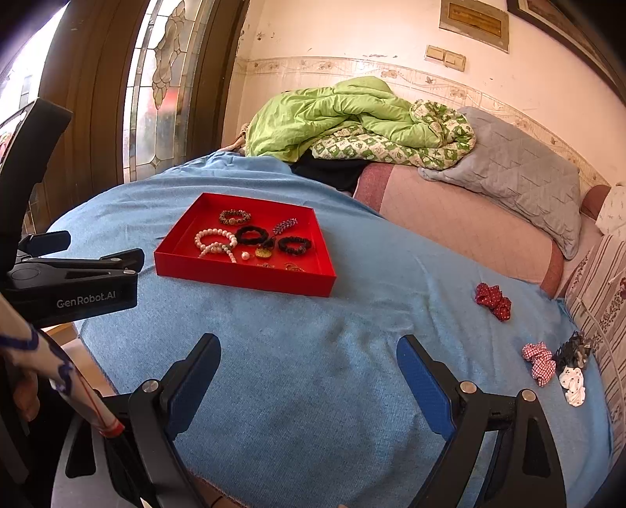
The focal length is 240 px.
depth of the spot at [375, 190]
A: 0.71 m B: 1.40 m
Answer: A
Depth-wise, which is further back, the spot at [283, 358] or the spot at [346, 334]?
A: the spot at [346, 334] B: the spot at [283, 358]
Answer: A
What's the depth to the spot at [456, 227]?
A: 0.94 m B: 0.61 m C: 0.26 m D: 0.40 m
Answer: B
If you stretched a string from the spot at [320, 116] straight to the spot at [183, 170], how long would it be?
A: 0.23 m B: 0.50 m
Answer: B
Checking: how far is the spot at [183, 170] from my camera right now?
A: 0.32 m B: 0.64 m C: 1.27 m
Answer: B
